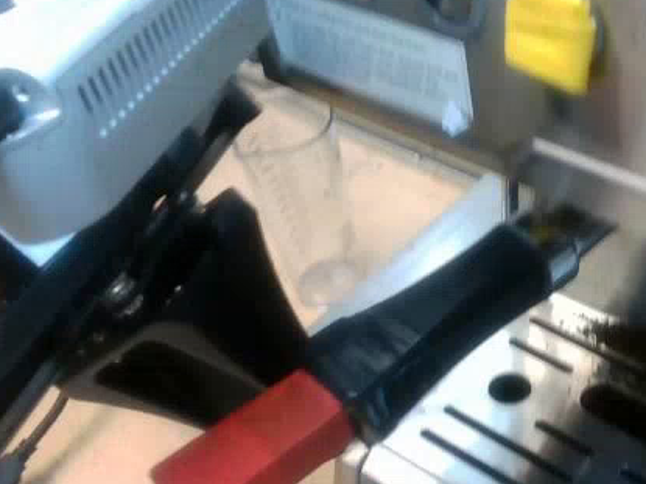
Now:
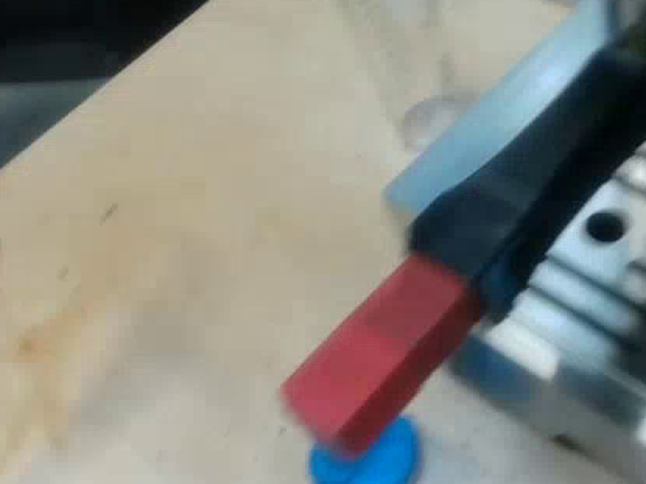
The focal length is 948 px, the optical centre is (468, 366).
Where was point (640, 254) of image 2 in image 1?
[541, 414]
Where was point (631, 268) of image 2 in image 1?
[532, 426]
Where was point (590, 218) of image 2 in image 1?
[494, 380]
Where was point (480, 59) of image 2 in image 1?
[378, 228]
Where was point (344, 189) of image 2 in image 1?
hidden
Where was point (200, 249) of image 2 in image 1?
hidden
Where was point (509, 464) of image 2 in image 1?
out of view
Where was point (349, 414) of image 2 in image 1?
moved
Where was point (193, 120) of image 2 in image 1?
hidden
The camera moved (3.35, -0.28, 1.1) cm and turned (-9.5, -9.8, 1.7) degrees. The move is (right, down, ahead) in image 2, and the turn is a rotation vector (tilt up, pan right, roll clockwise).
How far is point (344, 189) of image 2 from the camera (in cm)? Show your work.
In image 1: hidden, so can't triangulate
Depth ≈ 53.2 cm
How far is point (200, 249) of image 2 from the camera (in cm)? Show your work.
In image 1: hidden, so can't triangulate
Depth ≈ 53.1 cm
